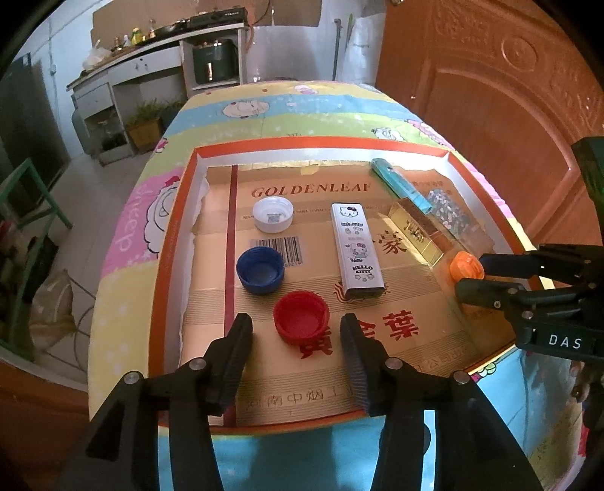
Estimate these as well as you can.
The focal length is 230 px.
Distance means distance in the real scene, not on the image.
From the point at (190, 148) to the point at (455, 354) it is 35.7 centimeters.
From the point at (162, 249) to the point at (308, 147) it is 16.9 centimeters.
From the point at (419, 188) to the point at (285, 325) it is 20.3 centimeters.
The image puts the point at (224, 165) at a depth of 21.8 centimeters.
